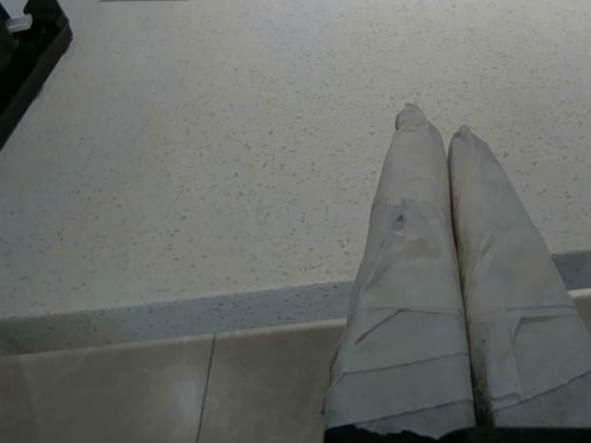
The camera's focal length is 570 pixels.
Prompt: What's the depth to the spot at (438, 4) in centimetres? A rough figure will do. Just the number.
Response: 50

Prompt: Need depth of the spot at (135, 416) from the camera. In centimetres, please. A rough figure will do. Just the number.
Response: 133

Prompt: Determine the distance from the spot at (135, 416) to the spot at (248, 270). In centimetres, please. A rough figure will do. Just the number.
Response: 110

